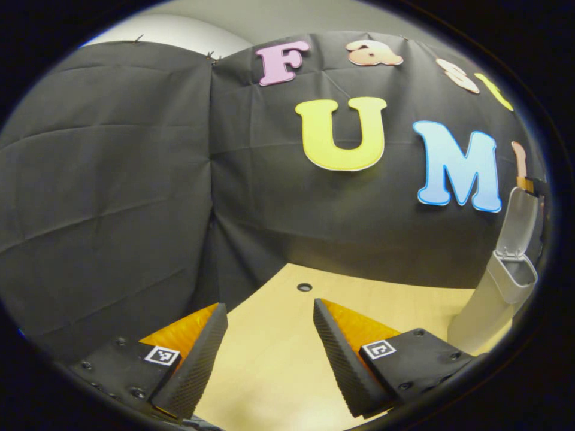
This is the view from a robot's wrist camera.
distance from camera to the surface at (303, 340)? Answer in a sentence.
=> The surface at (303, 340) appears at a camera distance of 443 mm.
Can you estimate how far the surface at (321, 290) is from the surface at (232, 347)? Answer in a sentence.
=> The estimated distance from the surface at (321, 290) to the surface at (232, 347) is 421 mm.
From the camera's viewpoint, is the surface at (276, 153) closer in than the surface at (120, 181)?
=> no
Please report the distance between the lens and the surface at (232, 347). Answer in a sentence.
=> By my estimate, the surface at (232, 347) is 399 mm from the camera.
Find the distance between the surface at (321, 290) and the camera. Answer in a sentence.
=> The image puts the surface at (321, 290) at a depth of 702 mm.
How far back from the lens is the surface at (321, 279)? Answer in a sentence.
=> From the viewpoint of this photo, the surface at (321, 279) is 776 mm away.
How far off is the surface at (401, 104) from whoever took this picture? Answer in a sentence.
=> The depth of the surface at (401, 104) is 528 mm.
